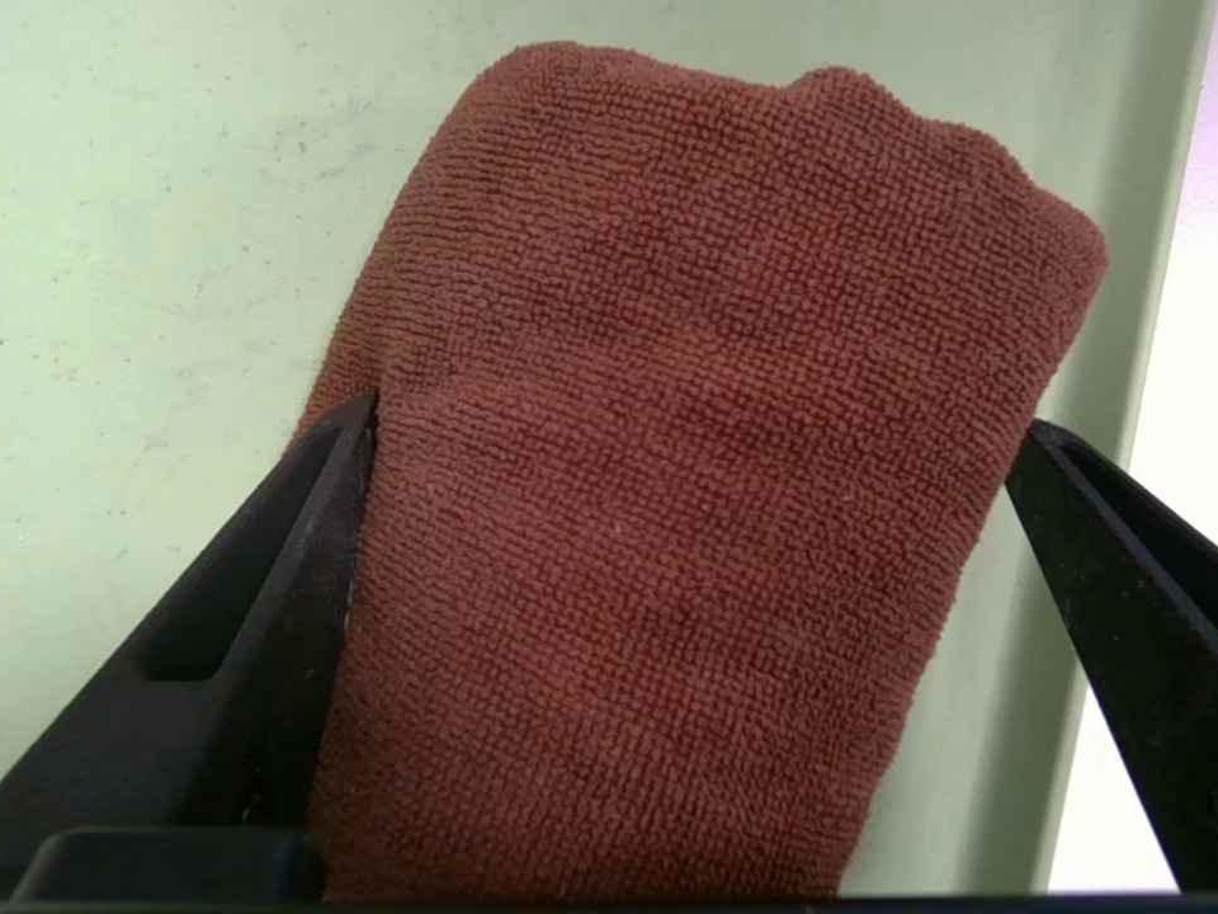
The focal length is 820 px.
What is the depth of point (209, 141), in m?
0.137
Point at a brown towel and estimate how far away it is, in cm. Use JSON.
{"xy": [725, 287], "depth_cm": 8.6}
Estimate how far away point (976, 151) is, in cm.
8.7
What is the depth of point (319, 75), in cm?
14.0
